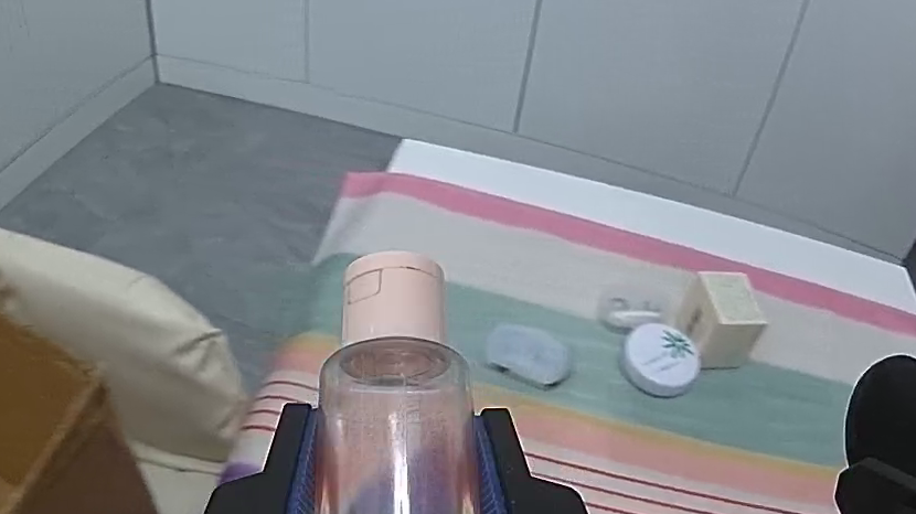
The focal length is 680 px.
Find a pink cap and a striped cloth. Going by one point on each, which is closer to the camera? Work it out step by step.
Pink cap: pixel (391, 298), depth ≈ 12.4 cm
Striped cloth: pixel (671, 504), depth ≈ 36.8 cm
Compare the depths: 12.4 < 36.8
Answer: pink cap
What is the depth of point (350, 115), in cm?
145.7
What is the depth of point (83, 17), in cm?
126.0
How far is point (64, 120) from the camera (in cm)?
131.8
